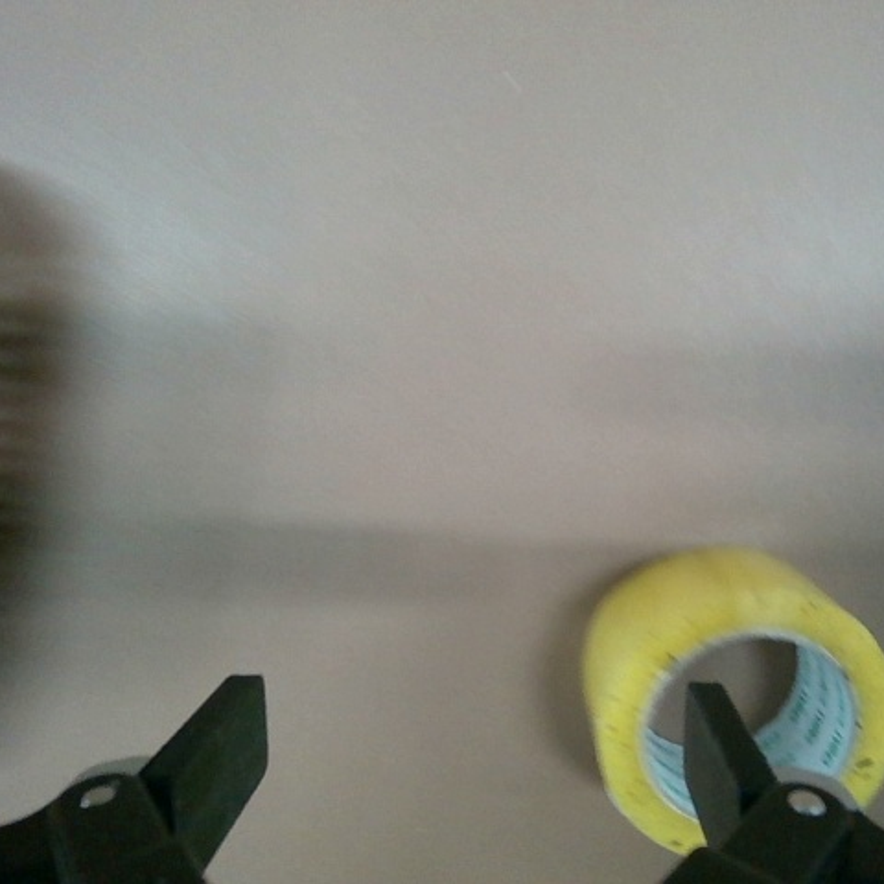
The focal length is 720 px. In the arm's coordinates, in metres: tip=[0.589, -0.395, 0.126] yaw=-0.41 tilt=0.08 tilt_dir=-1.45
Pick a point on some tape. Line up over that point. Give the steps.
Tape: at (697, 599)
Spot straight below the gripper: (483, 555)
Gap right in the image ~ 0.076 m
Gap up in the image ~ -0.006 m
Image right, in the arm's axes = (cos(yaw), sin(yaw)) = (cos(-0.41), sin(-0.41)) = (0.917, -0.399)
Image up, in the arm's axes = (-sin(yaw), cos(yaw)) = (0.399, 0.917)
Move = gap right * image right + gap up * image up = 0.076 * (0.917, -0.399) + (-0.006) * (0.399, 0.917) = (0.067, -0.036) m
Target = tip + move = (0.589, -0.395) + (0.067, -0.036) = (0.656, -0.431) m
Length of the move = sqrt(0.067**2 + (-0.036)**2) = 0.076 m
Already lined up (within 0.02 m)? 0.076 >= 0.02, so no
